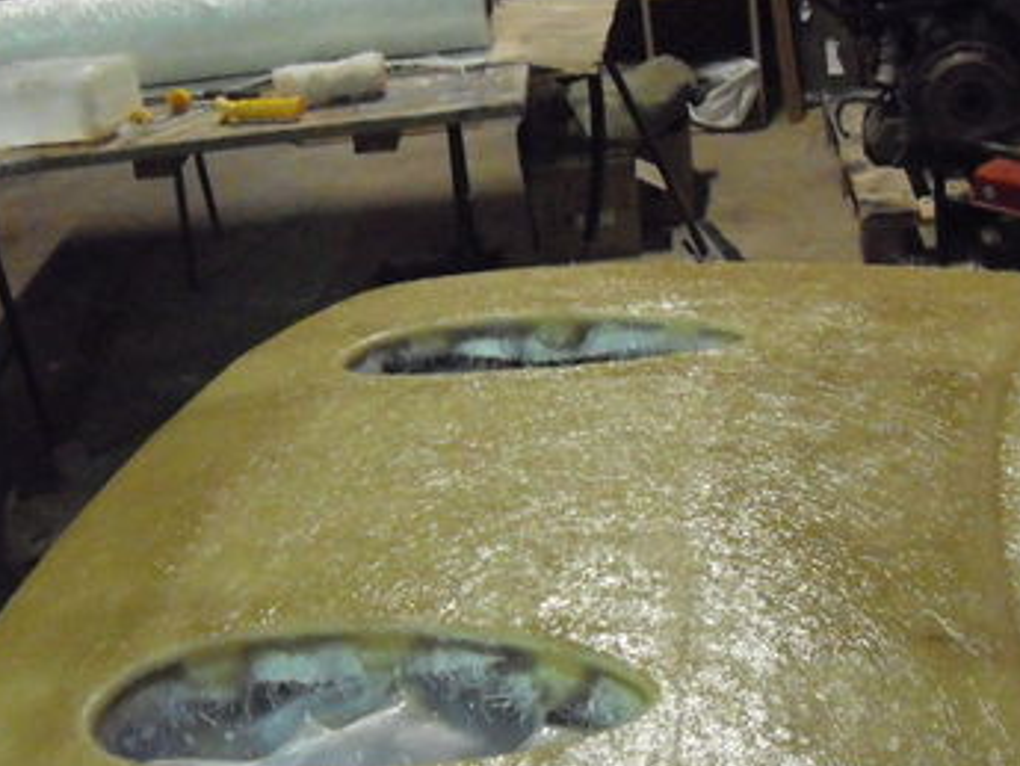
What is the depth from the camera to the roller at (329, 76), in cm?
376.3
